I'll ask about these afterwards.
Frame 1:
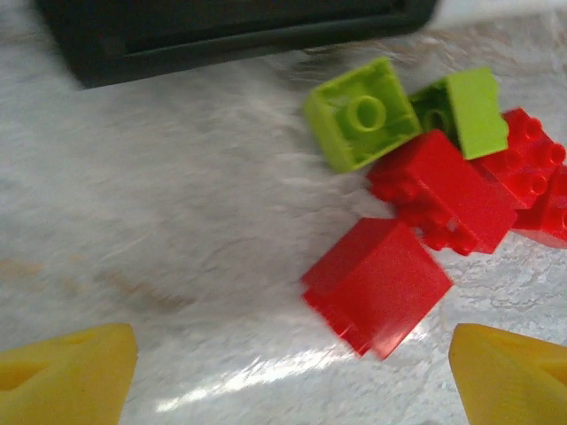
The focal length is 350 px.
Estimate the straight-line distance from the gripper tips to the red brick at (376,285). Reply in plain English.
Straight-line range from the fingertips to the red brick at (376,285): 3.9 cm.
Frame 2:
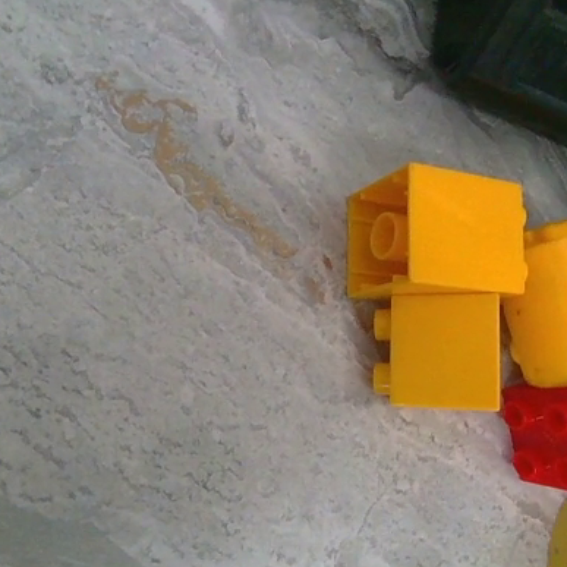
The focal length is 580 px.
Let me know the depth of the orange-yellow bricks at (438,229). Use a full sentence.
Relative to the camera, the orange-yellow bricks at (438,229) sit at a depth of 14.8 cm.
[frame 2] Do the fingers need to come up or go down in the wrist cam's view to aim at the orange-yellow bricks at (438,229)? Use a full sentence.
In the wrist camera frame, the gripper points at the orange-yellow bricks at (438,229) by going up.
